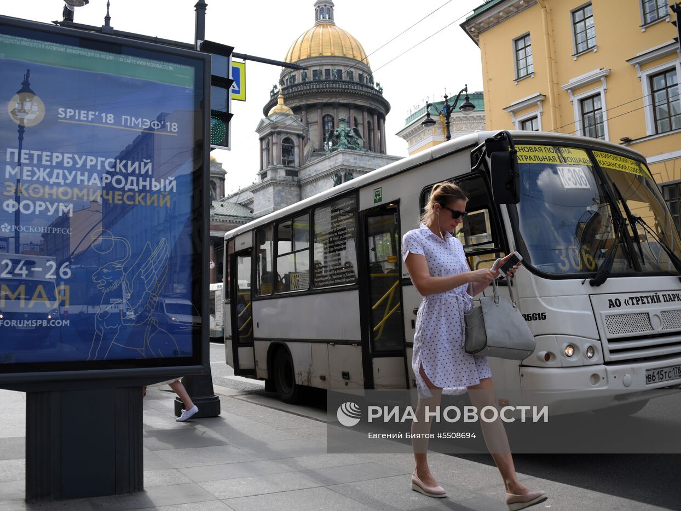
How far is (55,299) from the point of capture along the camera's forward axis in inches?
171

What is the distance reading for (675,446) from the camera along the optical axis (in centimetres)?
604

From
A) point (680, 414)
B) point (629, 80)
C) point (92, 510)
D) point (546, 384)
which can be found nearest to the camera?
point (92, 510)

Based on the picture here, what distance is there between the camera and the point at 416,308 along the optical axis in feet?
22.6

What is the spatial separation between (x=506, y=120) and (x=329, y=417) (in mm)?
22434

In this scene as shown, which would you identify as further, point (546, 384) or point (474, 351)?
point (546, 384)

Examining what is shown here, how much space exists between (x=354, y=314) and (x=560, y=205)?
3.03 meters

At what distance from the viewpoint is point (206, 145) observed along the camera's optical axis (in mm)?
4930

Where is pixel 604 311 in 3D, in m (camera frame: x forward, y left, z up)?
(5.62, -2.20, -0.47)

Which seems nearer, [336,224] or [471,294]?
[471,294]

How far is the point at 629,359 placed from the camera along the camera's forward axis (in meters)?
5.60

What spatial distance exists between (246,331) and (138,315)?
280 inches

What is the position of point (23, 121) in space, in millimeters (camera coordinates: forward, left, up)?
(4329, 2076, 879)

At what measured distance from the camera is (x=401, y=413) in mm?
8173

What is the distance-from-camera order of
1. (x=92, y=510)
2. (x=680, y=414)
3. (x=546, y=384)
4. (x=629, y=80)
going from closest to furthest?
(x=92, y=510), (x=546, y=384), (x=680, y=414), (x=629, y=80)

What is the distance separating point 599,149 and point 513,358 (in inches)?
127

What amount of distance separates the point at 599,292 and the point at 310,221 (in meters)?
4.59

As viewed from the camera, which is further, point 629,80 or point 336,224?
point 629,80

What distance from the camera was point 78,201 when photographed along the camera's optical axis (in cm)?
447

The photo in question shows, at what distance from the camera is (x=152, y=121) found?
15.8ft

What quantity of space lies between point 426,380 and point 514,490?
0.83 meters

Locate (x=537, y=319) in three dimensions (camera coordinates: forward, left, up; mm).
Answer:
(5539, -1629, -524)

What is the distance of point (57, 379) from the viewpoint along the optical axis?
4.27m
